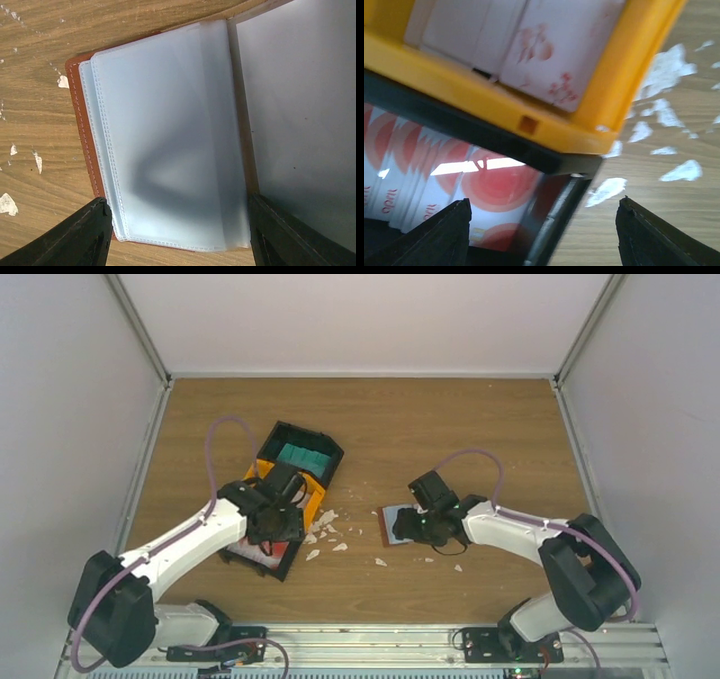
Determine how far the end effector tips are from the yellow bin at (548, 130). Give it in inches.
1.5 inches away.
